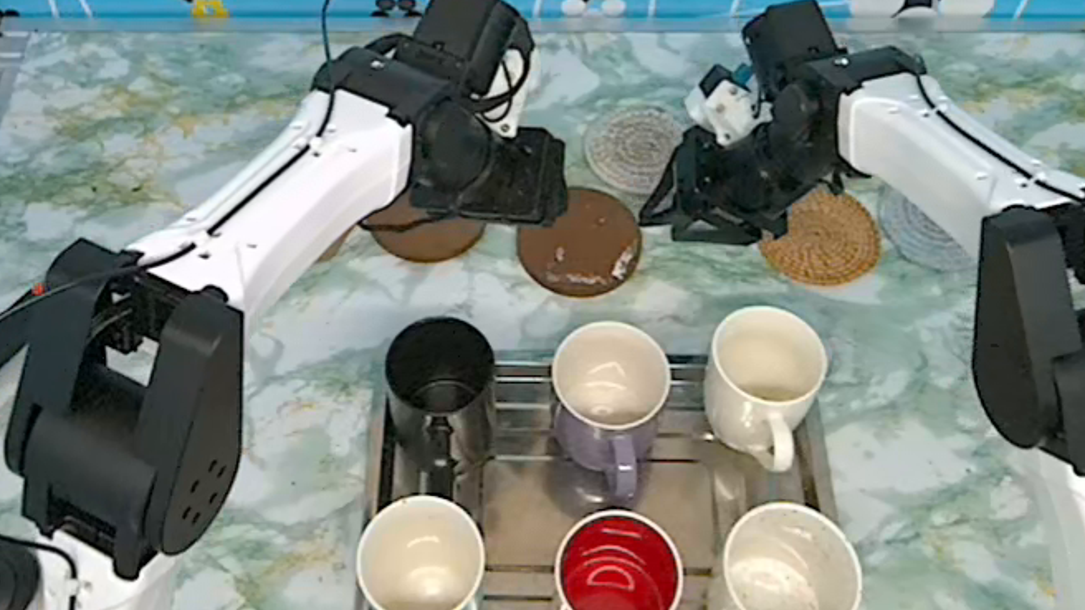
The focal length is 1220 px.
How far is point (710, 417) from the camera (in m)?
0.924
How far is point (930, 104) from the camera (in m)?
0.756
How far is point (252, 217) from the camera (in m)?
0.594
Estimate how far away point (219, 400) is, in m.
0.541
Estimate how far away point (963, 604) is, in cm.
87.1
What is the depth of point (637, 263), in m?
1.052
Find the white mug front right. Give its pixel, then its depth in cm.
(789, 584), 86.6 cm
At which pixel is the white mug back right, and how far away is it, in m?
(771, 347), 0.907 m
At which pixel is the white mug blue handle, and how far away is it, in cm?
(419, 567), 87.5 cm
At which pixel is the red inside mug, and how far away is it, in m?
(619, 569), 0.864 m
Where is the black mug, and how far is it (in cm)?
(439, 376), 94.8 cm
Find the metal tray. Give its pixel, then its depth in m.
(619, 524), 0.824 m
